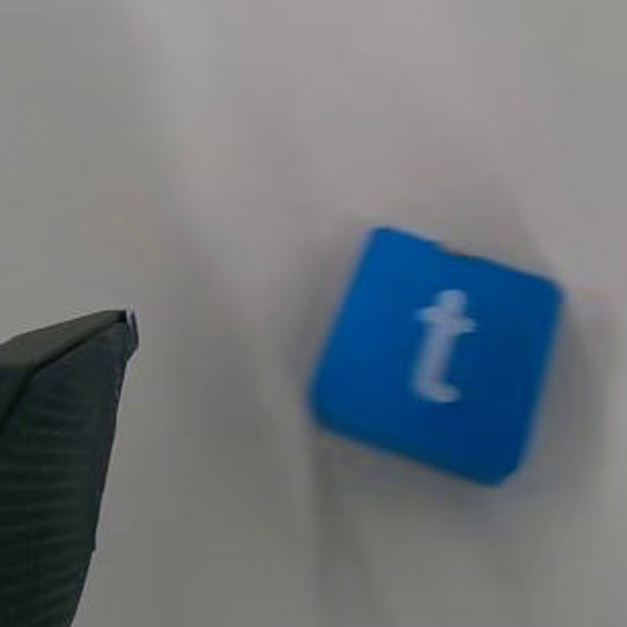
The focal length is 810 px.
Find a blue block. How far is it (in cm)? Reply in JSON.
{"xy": [442, 333], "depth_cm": 12.1}
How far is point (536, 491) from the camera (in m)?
0.118
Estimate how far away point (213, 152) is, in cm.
14.6
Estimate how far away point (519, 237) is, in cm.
13.6
